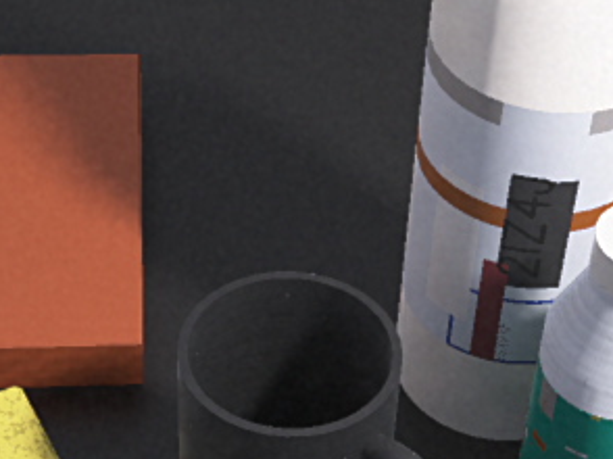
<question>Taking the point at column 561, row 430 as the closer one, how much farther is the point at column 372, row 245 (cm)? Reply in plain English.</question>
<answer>I'd say 15.4 cm.</answer>
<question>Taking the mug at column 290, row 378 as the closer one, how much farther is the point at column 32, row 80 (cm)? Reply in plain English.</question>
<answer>I'd say 14.4 cm.</answer>
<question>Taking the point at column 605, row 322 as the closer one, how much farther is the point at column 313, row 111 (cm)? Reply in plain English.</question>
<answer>I'd say 24.0 cm.</answer>
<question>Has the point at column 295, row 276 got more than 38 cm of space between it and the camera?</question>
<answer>Yes</answer>
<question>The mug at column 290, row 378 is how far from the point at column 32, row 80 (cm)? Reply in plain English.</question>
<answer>Around 21.1 cm.</answer>
